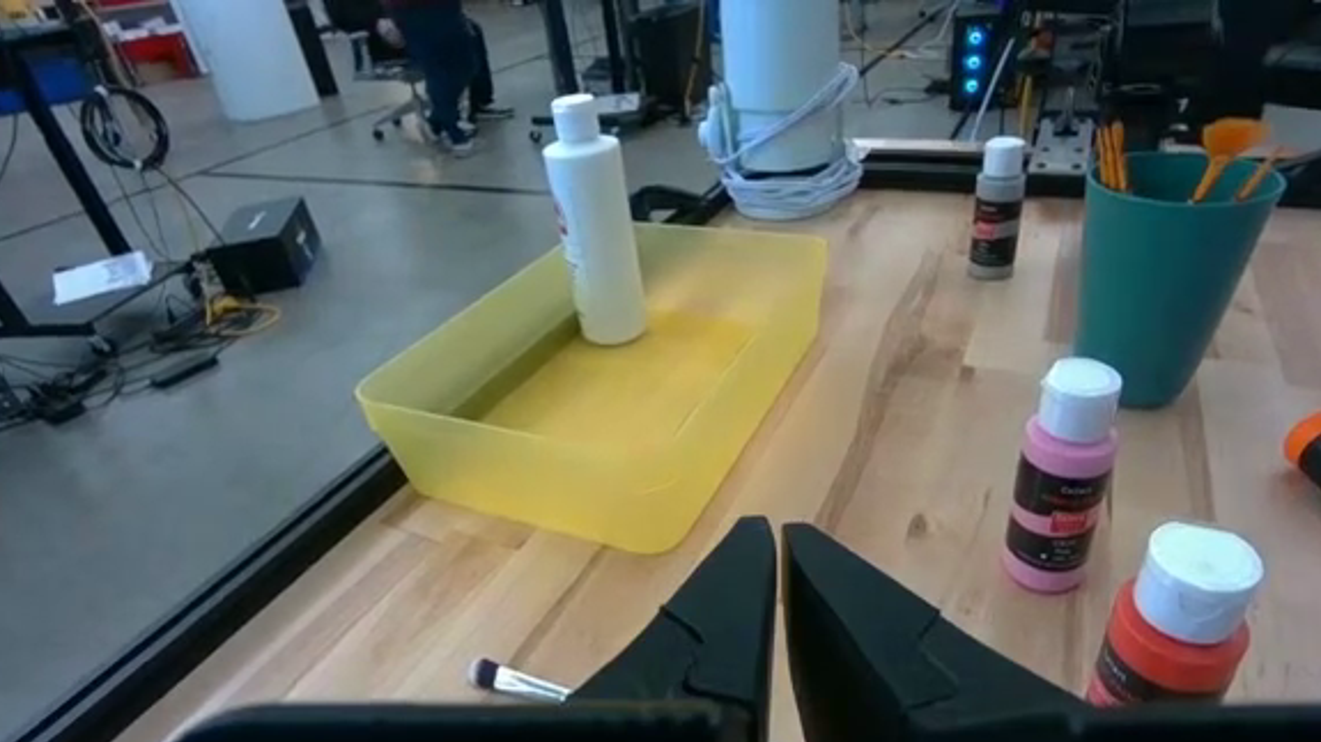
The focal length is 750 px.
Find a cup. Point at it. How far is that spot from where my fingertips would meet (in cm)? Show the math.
Where the fingertips would meet: pixel (776, 551), depth: about 11.0 cm
Cup: pixel (1168, 244), depth: about 34.8 cm
Forward = object depth - fingertip depth = 34.8 - 11.0 = 23.8 cm
Right of the fingertips: about 20.7 cm
Down from the fingertips: about -10.2 cm
Straight-line distance = sqrt(forward^2 + right^2 + down^2) = sqrt(23.8^2 + 20.7^2 + (-10.2)^2) = 33.2 cm
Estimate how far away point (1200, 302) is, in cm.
37.3
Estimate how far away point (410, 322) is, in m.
2.31
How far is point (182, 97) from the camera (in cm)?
454.8
